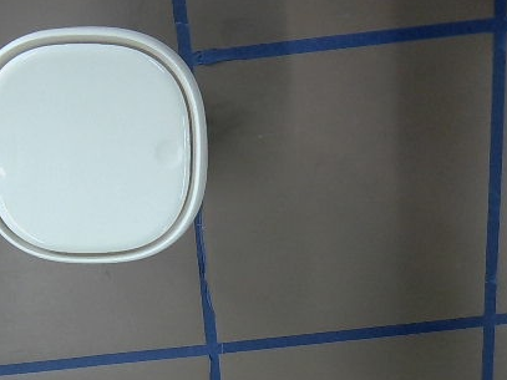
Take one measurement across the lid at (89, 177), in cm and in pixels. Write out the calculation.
Real size ≈ 12.8 cm
Edge pixels: (89, 28), (89, 262)
Apparent size = 262 - 28 = 234 px
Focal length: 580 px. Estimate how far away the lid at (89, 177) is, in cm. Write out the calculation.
Depth = focal length * real size / apparent size = 580 * 12.8 / 234 = 31.7 cm
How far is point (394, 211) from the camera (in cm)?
46.7
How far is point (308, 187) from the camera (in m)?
0.461
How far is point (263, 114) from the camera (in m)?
0.446
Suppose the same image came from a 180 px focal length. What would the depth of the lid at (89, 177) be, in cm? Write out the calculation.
Depth = focal length * real size / apparent size = 180 * 12.8 / 234 = 9.8 cm
